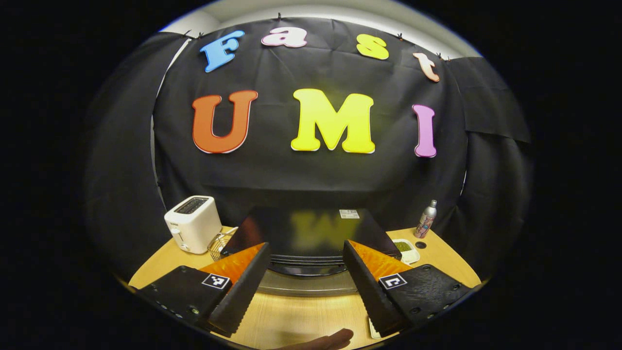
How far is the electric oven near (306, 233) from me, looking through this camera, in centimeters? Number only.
28.1
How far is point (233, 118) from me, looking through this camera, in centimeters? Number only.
52.8
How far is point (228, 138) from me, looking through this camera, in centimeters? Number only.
54.1
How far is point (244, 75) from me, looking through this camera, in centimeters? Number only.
48.5
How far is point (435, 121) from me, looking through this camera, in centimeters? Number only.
52.2
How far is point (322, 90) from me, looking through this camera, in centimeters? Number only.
53.8
